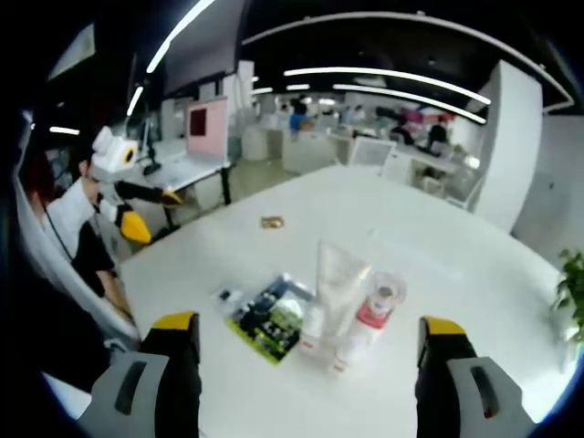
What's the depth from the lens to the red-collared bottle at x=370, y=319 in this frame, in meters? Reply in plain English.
The depth at the red-collared bottle at x=370, y=319 is 0.182 m.
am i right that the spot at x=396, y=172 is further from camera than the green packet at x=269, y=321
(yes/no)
Yes.
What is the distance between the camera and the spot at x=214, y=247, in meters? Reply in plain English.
The depth of the spot at x=214, y=247 is 0.453 m.
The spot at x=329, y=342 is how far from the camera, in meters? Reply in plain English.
In camera coordinates, the spot at x=329, y=342 has a depth of 0.273 m.
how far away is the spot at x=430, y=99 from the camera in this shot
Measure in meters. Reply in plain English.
The spot at x=430, y=99 has a depth from the camera of 3.182 m.
